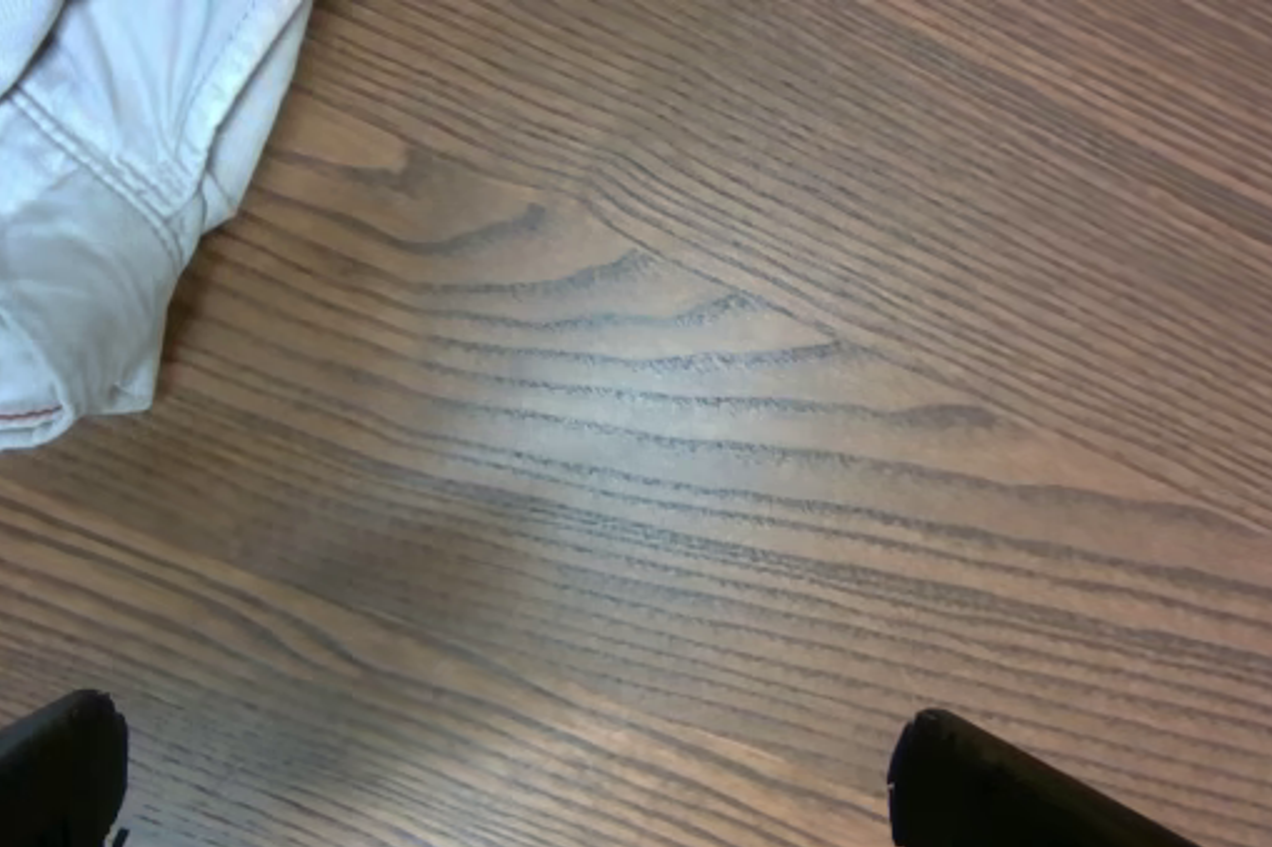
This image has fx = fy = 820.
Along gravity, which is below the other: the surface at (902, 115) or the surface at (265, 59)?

the surface at (902, 115)

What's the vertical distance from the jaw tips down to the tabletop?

5.1 in

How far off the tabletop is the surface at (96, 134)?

1.7 in

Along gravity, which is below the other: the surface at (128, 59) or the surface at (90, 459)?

the surface at (90, 459)

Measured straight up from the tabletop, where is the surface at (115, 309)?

1.8 in

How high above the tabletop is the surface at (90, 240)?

1.8 in

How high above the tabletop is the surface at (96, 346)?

2.0 in

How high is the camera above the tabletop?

8.8 in

